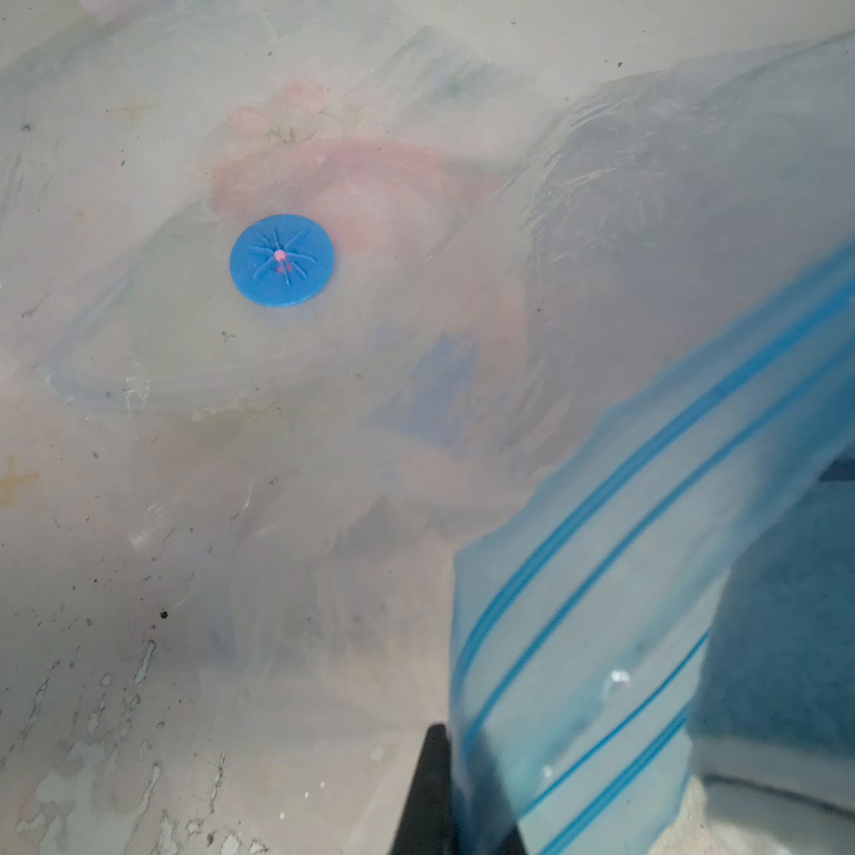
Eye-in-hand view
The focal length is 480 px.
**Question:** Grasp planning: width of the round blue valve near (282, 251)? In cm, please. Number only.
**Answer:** 5.4

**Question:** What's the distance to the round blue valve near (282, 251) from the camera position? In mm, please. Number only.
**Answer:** 255

